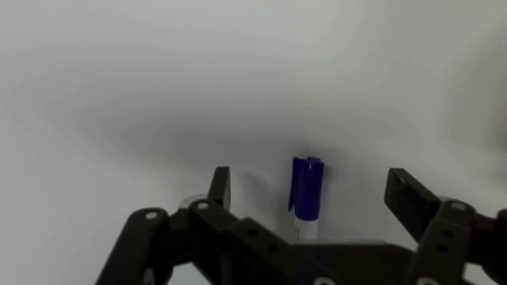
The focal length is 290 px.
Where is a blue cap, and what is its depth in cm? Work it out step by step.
Location: (307, 167)
Edges: (303, 220), (309, 157)
Size in pixels = √((309 − 303)² + (220 − 157)²) = 63 px
Physical size ≈ 3.9 cm
Distance = focal length × physical size / size in pixels = 290 × 3.9 / 63 = 18.0 cm
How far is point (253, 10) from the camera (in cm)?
15.7
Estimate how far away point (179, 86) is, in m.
0.17
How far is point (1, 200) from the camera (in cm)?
20.5
